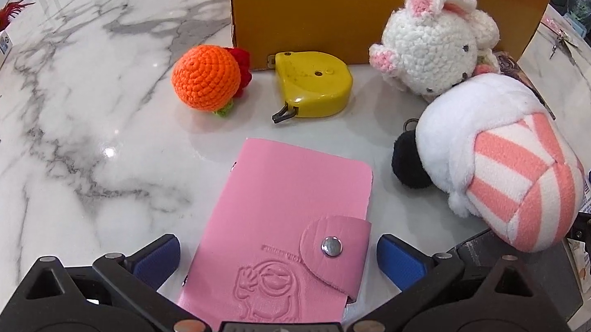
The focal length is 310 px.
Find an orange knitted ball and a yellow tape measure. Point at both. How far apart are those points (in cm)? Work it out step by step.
Orange knitted ball: at (205, 77), depth ≈ 15.6 cm
Yellow tape measure: at (314, 86), depth ≈ 17.9 cm
Offset in the image plane ≈ 6.0 cm
Depth offset = 17.9 - 15.6 = 2.3 cm
Distance = √(offset in the image plane² + depth offset²) = √(6.0² + 2.3²) = 6.4 cm
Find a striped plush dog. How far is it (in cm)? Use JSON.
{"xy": [496, 171], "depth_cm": 9.6}
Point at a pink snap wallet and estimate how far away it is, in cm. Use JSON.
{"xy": [287, 233], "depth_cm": 13.1}
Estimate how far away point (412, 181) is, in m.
0.15
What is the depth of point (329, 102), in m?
0.18
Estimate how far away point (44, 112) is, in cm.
19.8
